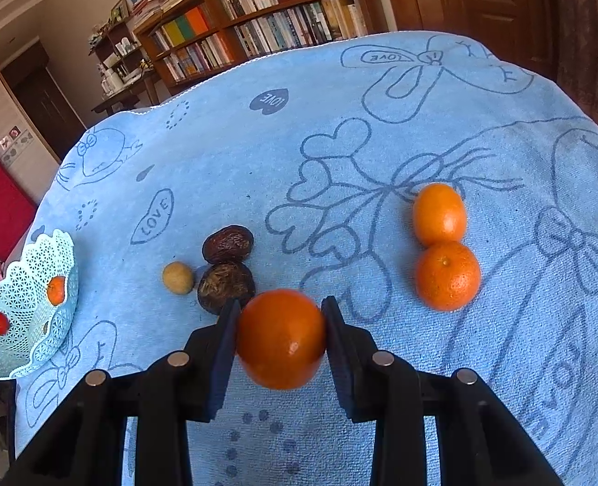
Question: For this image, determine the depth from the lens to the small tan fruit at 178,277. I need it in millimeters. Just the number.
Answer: 206

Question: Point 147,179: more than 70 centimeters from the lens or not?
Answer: nope

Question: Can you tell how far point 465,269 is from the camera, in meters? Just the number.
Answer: 0.130

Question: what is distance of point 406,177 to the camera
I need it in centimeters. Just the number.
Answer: 21.8

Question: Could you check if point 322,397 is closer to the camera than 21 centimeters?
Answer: yep

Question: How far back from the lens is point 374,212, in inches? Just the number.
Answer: 8.1

